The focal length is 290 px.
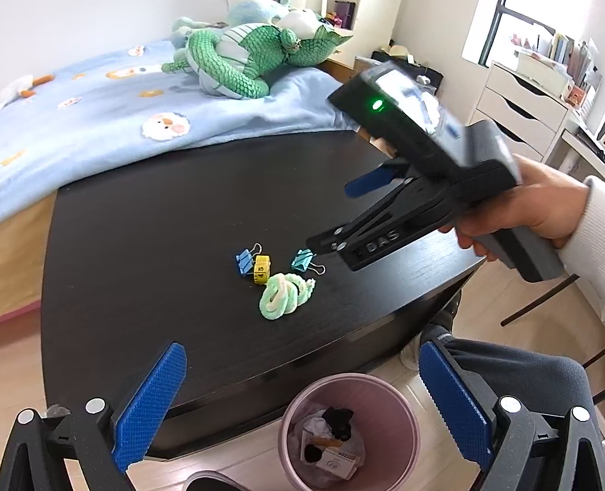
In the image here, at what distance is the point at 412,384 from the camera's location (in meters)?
0.609

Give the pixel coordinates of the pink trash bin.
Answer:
[349,440]

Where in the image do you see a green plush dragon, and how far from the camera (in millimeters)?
(252, 59), 508 millimeters

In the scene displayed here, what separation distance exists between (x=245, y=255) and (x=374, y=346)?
0.294 meters

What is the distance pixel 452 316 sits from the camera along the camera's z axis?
2.019 ft

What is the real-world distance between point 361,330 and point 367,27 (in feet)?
5.934

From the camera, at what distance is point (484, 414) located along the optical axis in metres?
0.058

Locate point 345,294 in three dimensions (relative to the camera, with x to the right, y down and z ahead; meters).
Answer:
(0.044, 0.050, 0.290)

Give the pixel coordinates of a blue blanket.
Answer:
(64, 125)

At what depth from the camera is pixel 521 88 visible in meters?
0.673

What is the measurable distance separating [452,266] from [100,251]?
437mm

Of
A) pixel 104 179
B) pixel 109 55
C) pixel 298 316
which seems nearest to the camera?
pixel 298 316

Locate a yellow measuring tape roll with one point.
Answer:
[260, 268]

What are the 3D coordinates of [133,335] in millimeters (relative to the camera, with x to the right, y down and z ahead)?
(-152, 78, 219)

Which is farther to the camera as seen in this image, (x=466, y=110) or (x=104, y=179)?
(x=466, y=110)

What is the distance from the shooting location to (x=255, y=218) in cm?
34.9

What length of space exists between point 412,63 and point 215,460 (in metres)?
1.940

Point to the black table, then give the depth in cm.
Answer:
(149,210), 33.2 cm

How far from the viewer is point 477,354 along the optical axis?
38.7 cm

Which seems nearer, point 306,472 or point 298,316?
point 298,316

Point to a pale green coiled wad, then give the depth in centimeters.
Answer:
[284, 295], 24.0 centimeters

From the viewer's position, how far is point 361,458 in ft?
1.461

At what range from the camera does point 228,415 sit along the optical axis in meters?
0.364
